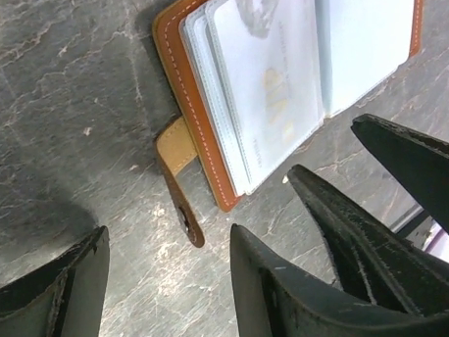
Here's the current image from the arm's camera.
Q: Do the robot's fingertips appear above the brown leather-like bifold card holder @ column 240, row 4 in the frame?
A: no
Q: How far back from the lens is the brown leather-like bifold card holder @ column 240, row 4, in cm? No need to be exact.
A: 14
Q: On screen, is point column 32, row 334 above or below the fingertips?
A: below
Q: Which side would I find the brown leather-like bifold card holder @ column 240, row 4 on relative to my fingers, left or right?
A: right
